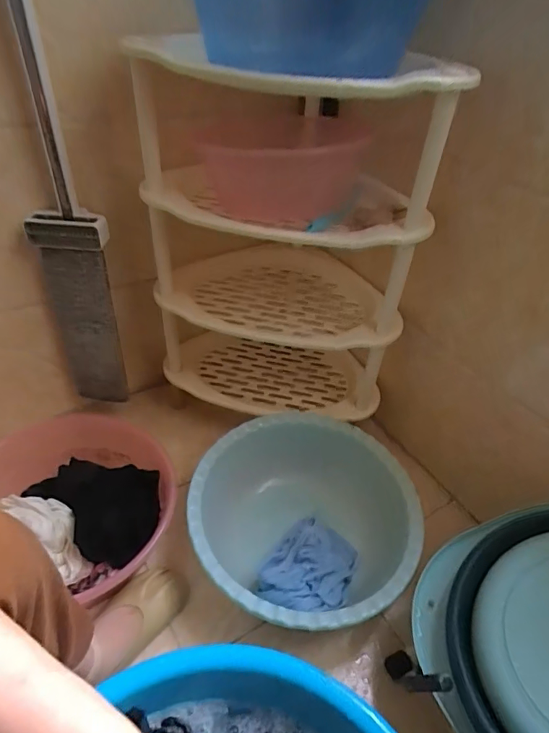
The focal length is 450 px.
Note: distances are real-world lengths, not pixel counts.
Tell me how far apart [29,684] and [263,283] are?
0.801m

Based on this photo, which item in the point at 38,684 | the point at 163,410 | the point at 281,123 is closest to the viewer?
the point at 38,684

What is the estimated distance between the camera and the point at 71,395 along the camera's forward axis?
0.965 metres

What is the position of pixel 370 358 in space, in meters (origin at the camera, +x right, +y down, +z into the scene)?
(0.177, -0.014, 0.843)

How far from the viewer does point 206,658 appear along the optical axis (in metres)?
0.534

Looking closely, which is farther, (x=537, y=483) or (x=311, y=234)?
(x=537, y=483)

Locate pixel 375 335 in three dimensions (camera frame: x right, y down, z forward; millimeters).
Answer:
(179, -56, 810)

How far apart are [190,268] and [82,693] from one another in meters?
0.788

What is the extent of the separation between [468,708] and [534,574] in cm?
17.5

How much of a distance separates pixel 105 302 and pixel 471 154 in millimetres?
638

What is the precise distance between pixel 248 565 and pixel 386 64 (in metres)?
0.871

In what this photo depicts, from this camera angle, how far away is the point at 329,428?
880 millimetres

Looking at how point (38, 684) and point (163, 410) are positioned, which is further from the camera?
point (163, 410)

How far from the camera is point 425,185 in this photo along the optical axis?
2.089ft

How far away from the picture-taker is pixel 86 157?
0.723 metres

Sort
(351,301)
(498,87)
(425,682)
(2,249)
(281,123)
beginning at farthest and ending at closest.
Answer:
(351,301)
(281,123)
(2,249)
(498,87)
(425,682)

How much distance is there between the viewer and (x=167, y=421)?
1.018 meters

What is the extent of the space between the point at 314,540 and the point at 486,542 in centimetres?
26.0

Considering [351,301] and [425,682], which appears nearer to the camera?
[425,682]

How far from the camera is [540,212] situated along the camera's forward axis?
644mm

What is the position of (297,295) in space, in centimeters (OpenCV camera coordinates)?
(4.7, -14.6, 93.2)

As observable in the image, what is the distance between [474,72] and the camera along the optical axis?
0.562 m

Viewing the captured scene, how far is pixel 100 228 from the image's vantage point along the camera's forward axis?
720 millimetres
